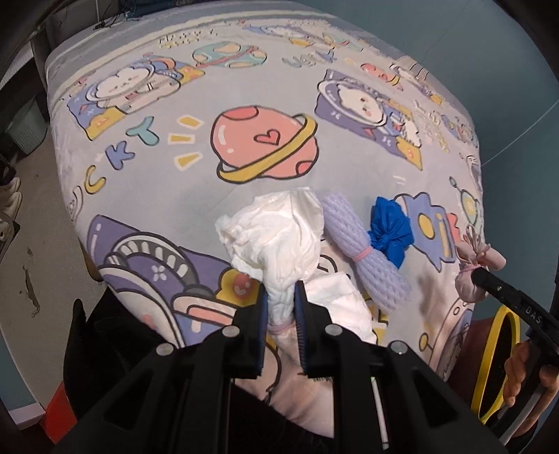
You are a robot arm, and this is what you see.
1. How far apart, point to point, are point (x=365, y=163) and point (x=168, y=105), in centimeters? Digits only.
32.8
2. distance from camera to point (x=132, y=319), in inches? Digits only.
6.7
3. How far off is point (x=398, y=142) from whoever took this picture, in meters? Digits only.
0.360
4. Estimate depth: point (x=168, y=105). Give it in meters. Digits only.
0.258
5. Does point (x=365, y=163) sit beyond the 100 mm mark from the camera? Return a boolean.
true
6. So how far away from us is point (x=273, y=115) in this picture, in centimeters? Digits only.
29.7
